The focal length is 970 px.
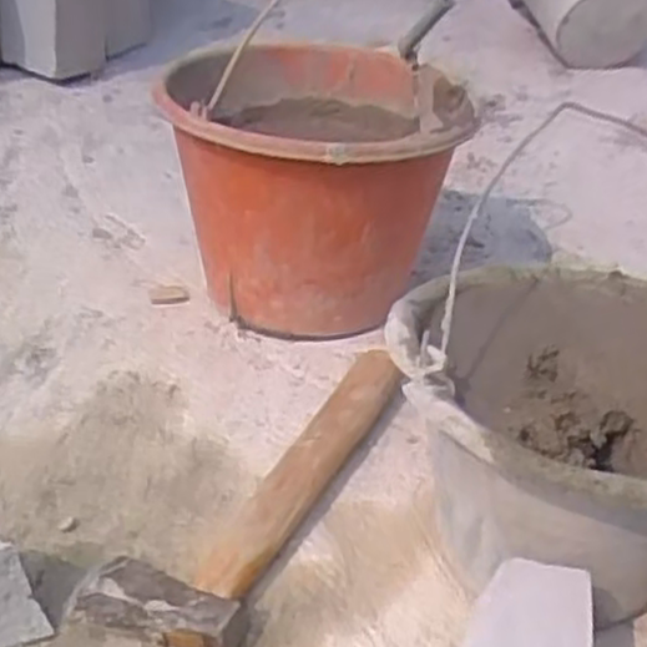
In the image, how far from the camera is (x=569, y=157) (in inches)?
49.47

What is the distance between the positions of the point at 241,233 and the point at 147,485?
9.28 inches

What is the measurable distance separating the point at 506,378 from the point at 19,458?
1.268 ft

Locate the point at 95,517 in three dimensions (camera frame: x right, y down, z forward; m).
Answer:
(-0.166, 0.141, 0.697)

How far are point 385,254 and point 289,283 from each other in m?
0.088

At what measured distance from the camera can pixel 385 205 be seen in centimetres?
79.9

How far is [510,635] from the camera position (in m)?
0.485

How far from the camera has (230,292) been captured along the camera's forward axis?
2.903 ft

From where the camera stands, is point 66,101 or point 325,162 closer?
point 325,162

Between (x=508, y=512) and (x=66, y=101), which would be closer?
(x=508, y=512)

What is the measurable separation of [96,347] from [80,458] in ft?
0.508

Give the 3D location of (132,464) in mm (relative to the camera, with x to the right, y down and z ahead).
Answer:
(-148, 110, 748)

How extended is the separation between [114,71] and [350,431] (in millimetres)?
880

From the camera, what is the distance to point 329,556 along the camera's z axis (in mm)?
669

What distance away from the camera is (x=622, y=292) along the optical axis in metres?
0.689

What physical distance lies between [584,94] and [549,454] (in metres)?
1.118

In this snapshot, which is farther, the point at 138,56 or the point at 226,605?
the point at 138,56

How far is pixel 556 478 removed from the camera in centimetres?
49.3

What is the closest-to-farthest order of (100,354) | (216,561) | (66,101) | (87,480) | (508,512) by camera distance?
(508,512)
(216,561)
(87,480)
(100,354)
(66,101)

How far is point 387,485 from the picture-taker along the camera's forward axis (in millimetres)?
735

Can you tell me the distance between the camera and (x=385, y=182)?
0.784 metres

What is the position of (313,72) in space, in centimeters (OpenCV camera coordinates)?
(-1.0, -24.6, 97.4)

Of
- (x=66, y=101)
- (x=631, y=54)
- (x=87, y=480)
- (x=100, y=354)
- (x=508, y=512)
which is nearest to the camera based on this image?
(x=508, y=512)
